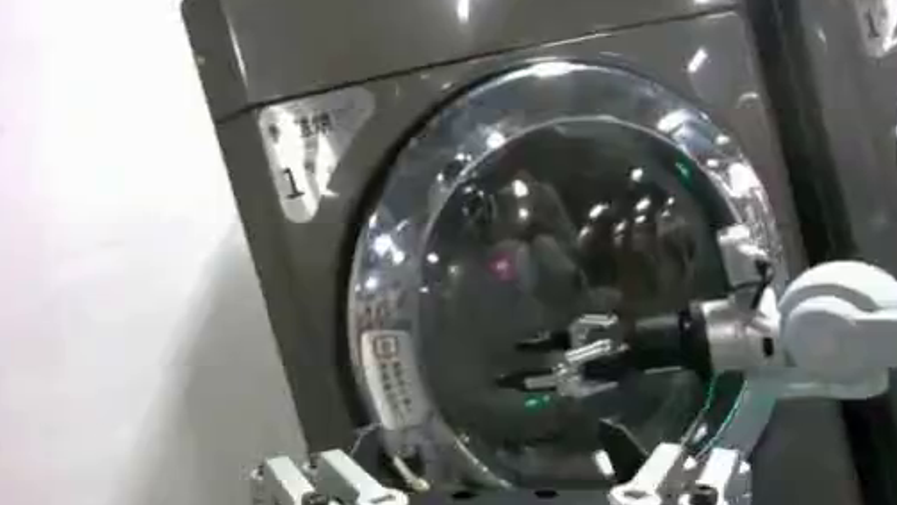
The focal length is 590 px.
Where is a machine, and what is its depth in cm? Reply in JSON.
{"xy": [496, 136], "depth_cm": 67.9}
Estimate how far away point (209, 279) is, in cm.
155.3
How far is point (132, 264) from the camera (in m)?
1.505
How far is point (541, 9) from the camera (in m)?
0.690
